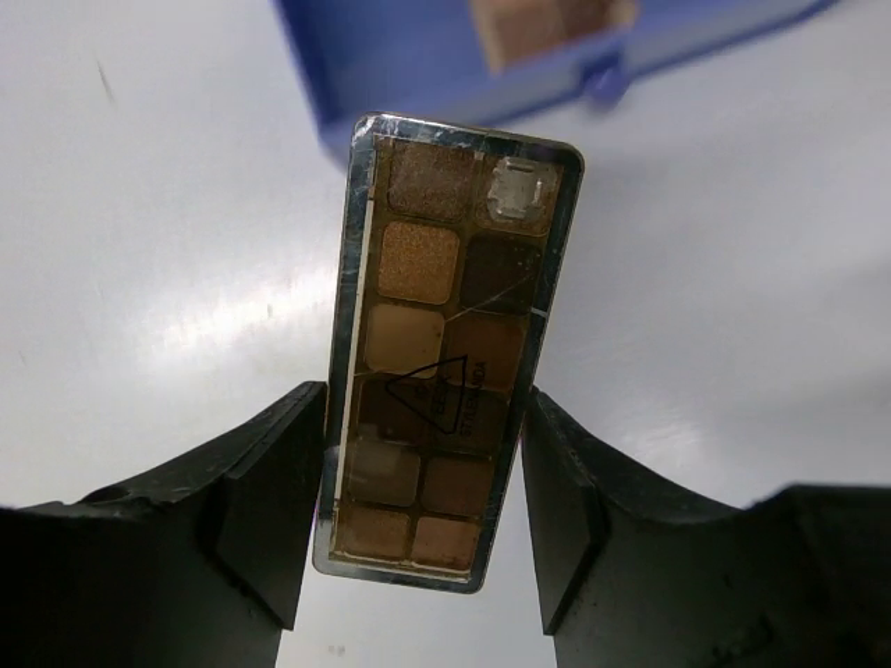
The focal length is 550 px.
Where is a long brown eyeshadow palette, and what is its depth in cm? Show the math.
Position in the image: (455, 226)
Edge pixels: (334, 340), (534, 372)
Size in the image = √((534 - 334)² + (372 - 340)²) = 203 px
True size ≈ 5.0 cm
Depth = focal length · true size / size in the image = 550 · 5.0 / 203 = 13.5 cm
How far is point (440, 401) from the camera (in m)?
0.140
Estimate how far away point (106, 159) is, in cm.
23.8
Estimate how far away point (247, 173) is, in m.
0.241
